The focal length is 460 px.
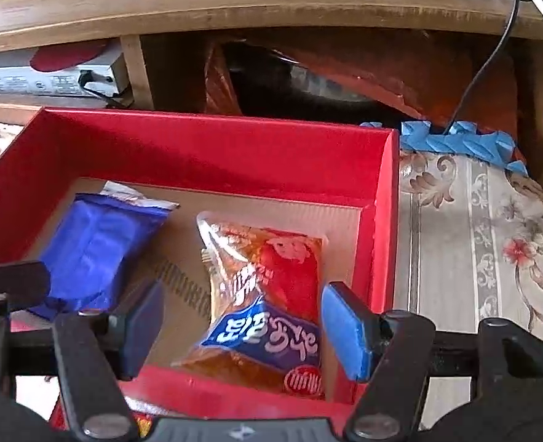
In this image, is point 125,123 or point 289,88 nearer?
point 125,123

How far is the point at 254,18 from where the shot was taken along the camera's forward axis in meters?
0.30

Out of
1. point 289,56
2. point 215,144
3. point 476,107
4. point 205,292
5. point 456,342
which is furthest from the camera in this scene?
point 476,107

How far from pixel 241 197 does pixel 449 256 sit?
0.524 feet

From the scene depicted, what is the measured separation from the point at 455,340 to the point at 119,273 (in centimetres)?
22.1

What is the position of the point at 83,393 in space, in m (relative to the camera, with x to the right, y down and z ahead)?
(-0.029, 0.028, 0.065)

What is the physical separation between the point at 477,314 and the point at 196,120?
0.23 meters

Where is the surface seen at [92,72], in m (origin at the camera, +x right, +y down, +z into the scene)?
(-0.167, -0.138, 0.391)

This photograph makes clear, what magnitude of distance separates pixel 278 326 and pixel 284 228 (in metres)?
0.10

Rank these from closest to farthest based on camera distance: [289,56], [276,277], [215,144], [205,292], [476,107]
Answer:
[276,277], [205,292], [215,144], [289,56], [476,107]

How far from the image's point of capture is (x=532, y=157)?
0.45m

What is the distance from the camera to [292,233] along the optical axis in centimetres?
30.9

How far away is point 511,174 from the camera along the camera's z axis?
1.086 ft

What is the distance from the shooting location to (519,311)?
0.27 metres

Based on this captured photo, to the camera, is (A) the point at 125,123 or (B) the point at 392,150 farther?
(A) the point at 125,123

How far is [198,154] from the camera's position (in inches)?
13.17

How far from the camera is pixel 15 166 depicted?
31.4 cm

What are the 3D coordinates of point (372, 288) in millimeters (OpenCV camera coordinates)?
(58, 39, 259)

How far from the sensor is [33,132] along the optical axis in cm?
32.9

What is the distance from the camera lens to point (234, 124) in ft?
1.02

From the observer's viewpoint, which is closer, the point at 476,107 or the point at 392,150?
the point at 392,150

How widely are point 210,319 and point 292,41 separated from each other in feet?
0.86

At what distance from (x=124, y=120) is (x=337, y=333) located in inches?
10.47
